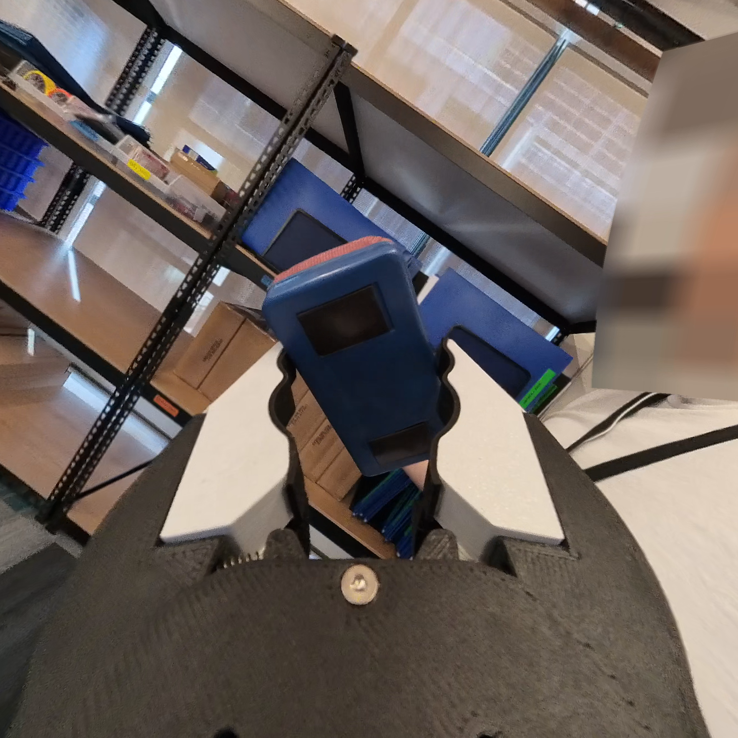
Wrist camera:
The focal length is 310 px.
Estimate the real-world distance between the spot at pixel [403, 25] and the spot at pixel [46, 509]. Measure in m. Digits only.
2.45

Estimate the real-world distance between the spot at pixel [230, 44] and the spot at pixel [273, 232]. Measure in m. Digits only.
0.97

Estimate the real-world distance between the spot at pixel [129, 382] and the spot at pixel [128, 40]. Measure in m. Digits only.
1.79

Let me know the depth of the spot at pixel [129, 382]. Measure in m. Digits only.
0.99

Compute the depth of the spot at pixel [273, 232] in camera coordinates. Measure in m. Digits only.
0.94

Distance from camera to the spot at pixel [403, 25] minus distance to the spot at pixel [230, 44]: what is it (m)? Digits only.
0.19

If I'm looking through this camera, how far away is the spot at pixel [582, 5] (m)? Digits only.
1.30

